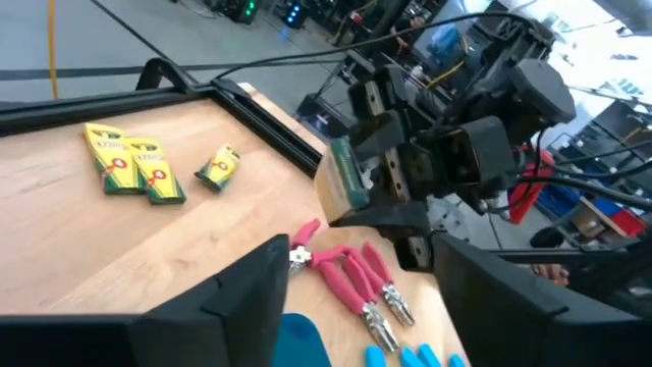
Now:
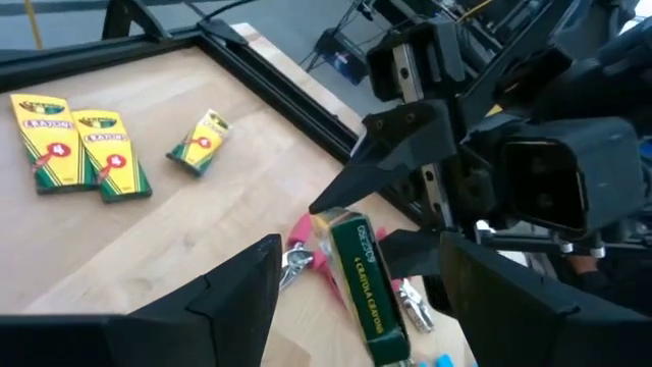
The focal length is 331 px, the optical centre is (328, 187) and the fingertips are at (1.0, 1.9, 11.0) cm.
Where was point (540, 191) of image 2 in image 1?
[459, 164]
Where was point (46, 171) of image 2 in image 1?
[112, 177]
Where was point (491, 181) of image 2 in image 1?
[429, 161]
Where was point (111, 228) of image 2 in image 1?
[157, 222]
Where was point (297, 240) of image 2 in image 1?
[299, 243]
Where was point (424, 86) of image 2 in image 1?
[385, 106]
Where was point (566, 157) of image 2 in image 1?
[466, 137]
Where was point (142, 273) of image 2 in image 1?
[181, 256]
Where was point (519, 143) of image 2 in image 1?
[444, 135]
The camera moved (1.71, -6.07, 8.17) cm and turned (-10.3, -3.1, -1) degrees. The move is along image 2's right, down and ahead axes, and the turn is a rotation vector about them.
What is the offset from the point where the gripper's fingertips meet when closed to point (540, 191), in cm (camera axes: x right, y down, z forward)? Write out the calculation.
Same point in image 1: (459, 164)
Lens distortion: small
With the camera's turn undone = (459, 164) rotated by (10.3, 3.1, 1) degrees = (485, 104)
Disparity in y = 104 - 191 = -87 px
Pixels from centre = 104 - 187 = -83 px
Depth = (focal length × move down - pixels from centre × move ahead) / disparity = (331 × (-6.07) - (-83) × 8.17) / (-87) = (-2009.17 - (-678.11)) / (-87) = -1331.06 / (-87) = 15.3 cm
Right of the camera = (x - centre x) × depth / focal length = (540 - 328) × 15.3 / 331 = 9.8 cm
Down from the camera = (y - centre y) × depth / focal length = (191 - 187) × 15.3 / 331 = 0.2 cm
From the fingertips = (right, down, depth) - fingertips = (9.8, 0.2, 15.3) - (1.0, 1.9, 11.0) = (8.8, -1.7, 4.3) cm
Between the fingers? no
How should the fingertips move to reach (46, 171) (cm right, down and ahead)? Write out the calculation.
Same point in image 1: (112, 177)
Lens distortion: small
With the camera's turn undone = (112, 177) rotated by (10.3, 3.1, 1) degrees = (133, 114)
Disparity in x = 133 - 46 = 87 px
Pixels from centre = 133 - 328 = -195 px
Depth = (focal length × move right - pixels from centre × move ahead) / disparity = (331 × 1.71 - (-195) × 8.17) / 87 = (566.01 - (-1593.15)) / 87 = 2159.16 / 87 = 24.8 cm
Right of the camera ≈ -21.5 cm
Down from the camera ≈ -1.2 cm
From the fingertips = (right, down, depth) - fingertips = (-21.5, -1.2, 24.8) - (1.0, 1.9, 11.0) = (-22.5, -3.1, 13.8) cm
Between the fingers? no
